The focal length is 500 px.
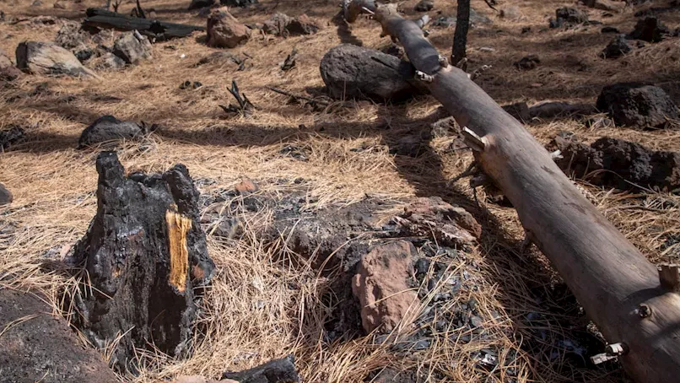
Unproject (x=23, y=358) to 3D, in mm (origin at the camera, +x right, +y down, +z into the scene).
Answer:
(-1293, 682, 1968)

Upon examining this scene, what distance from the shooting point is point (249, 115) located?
4633 mm

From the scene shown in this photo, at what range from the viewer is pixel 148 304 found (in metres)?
2.27

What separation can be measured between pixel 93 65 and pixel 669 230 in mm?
6213

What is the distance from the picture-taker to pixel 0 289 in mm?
2210

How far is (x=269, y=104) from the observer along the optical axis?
16.4ft

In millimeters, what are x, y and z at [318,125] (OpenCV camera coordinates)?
(-205, -593, 4432)

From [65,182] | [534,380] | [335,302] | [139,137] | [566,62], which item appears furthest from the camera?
[566,62]

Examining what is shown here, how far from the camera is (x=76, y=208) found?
2.98 m

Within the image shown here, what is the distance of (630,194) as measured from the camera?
3.14 metres

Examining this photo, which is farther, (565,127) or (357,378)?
(565,127)

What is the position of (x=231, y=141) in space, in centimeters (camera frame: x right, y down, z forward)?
(-93, -43, 416)

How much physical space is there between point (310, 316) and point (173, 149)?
2059 millimetres

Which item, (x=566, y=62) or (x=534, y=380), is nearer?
(x=534, y=380)

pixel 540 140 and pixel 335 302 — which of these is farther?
pixel 540 140

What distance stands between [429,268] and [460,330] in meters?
0.33

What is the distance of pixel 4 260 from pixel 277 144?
219 centimetres

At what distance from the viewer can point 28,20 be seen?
7628 millimetres

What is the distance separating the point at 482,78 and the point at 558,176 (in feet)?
9.47

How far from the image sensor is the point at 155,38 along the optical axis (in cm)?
739

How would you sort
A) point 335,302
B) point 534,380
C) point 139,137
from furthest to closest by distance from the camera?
point 139,137 > point 335,302 > point 534,380

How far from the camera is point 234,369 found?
2.26m

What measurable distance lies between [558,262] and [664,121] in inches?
89.8
